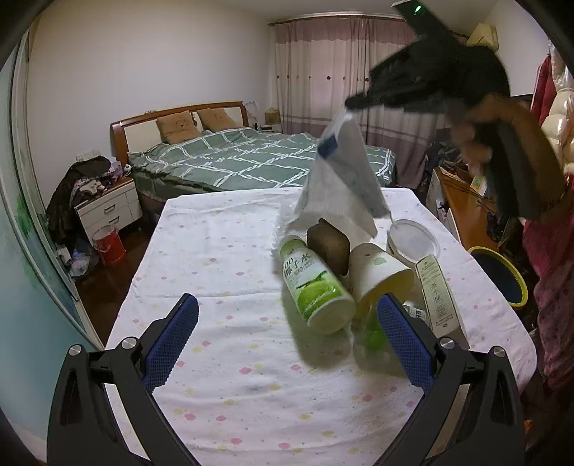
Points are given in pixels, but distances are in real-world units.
Next, the distance between the spot at x=164, y=176 and the spot at x=331, y=239. -> 145.5 cm.
Tell me how much more distant the spot at x=164, y=176 is than the spot at x=331, y=239. -> 106.2 cm.
distance camera the spot at x=140, y=347 -> 6.3 cm.
Check whether the spot at x=230, y=185 lies at a greater depth than the spot at x=291, y=55. Answer yes or no. -> No.
How much further from the lens than the spot at x=404, y=388 is the spot at x=262, y=195? -> 32.7 cm.
